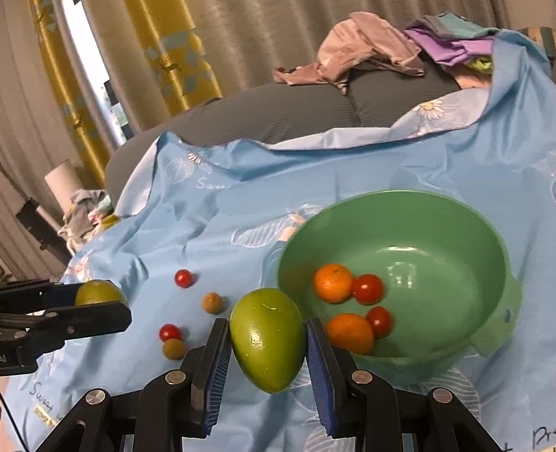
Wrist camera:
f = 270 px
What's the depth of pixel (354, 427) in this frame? approx. 5.8 centimetres
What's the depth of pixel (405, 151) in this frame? approx. 50.8 centimetres
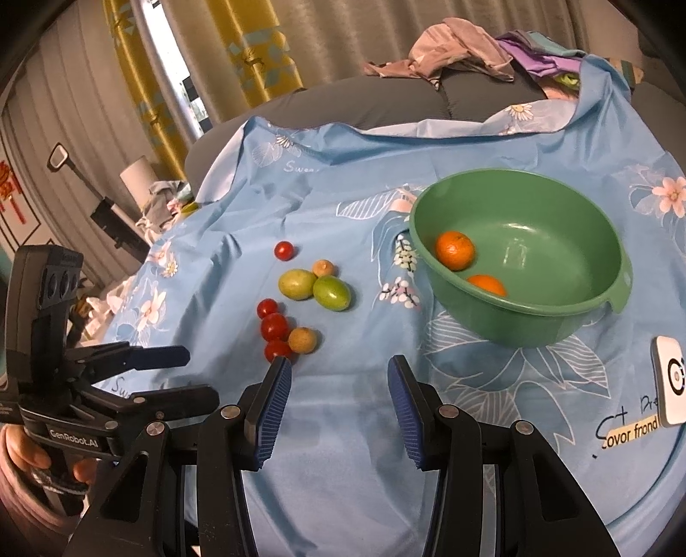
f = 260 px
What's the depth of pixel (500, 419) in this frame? approx. 14.9 centimetres
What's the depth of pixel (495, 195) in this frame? approx. 25.1 centimetres
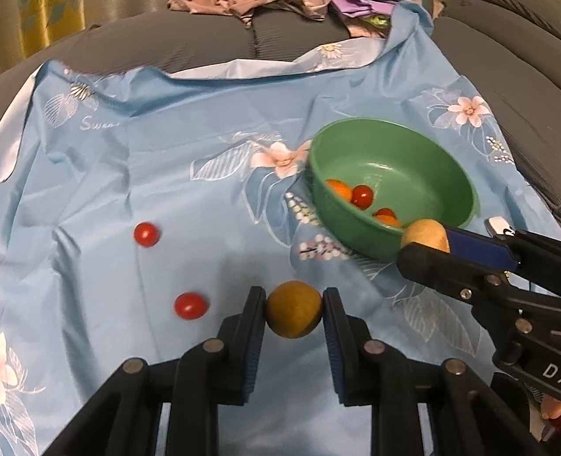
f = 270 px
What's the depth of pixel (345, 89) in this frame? approx. 51.2 centimetres
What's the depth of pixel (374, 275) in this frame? approx. 26.8 centimetres
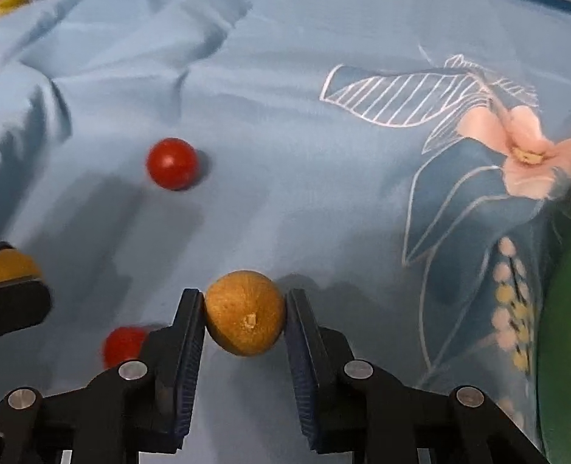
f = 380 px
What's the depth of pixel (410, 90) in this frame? approx. 18.9 centimetres
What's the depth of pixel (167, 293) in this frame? approx. 16.3 centimetres
